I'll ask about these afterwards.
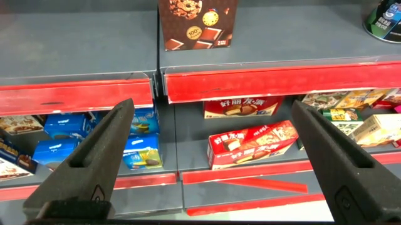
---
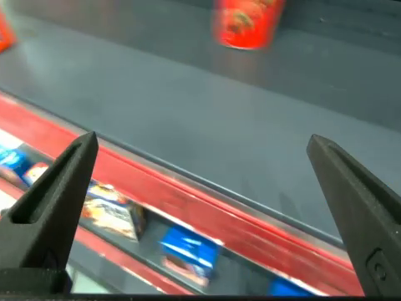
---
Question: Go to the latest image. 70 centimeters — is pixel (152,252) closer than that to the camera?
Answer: Yes.

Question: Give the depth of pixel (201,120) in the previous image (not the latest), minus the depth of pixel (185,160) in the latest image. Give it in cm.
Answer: 45.8

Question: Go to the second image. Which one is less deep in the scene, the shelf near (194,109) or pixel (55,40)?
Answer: shelf near (194,109)

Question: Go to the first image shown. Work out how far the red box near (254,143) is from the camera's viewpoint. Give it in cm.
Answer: 56.7

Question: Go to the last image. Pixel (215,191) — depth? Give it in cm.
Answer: 25.6

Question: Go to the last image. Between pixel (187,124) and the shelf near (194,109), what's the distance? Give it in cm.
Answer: 2.6

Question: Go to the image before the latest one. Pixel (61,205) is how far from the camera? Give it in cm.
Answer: 6.0

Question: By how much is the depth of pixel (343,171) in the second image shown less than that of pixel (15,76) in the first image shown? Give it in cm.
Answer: 16.1

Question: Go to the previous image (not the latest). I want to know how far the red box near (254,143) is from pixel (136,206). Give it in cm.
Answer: 52.9

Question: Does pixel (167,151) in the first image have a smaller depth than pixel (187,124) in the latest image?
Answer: No.

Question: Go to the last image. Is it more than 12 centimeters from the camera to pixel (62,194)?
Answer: No.

